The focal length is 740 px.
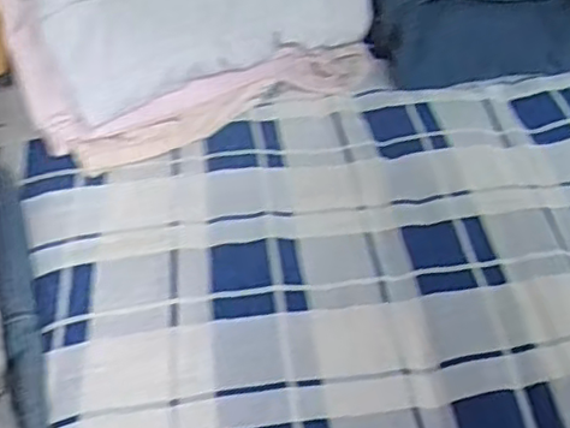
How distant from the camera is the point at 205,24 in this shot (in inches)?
26.11

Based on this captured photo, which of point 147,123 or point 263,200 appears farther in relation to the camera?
point 147,123

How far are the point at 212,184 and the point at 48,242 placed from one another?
5.15 inches

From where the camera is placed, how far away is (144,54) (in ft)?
2.113

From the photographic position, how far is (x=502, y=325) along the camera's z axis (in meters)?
0.517

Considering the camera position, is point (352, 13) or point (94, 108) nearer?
point (94, 108)

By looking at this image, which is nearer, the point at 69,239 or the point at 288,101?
the point at 69,239

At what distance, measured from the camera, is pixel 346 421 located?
466 mm

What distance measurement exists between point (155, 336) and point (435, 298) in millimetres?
195

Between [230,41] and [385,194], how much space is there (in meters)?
0.195

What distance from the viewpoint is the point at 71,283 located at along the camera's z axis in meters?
0.551

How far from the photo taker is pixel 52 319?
1.744 feet

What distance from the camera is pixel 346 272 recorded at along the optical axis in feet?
1.827

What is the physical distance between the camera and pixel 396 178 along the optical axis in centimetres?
63.1

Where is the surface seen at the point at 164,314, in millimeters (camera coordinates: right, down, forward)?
(-82, 68, 526)

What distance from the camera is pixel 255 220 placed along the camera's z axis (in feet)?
1.935

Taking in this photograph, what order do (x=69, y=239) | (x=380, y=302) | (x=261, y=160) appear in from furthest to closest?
1. (x=261, y=160)
2. (x=69, y=239)
3. (x=380, y=302)

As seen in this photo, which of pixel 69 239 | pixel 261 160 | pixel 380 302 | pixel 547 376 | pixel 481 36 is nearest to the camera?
pixel 547 376

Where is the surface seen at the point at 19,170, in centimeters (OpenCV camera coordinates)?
(-22.0, -3.8, 64.8)

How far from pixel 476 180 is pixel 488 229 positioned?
0.188 feet

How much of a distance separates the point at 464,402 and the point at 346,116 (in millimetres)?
313

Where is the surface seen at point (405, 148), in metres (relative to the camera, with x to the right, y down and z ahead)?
(0.109, -0.059, 0.660)

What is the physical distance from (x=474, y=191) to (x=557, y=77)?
0.728 ft
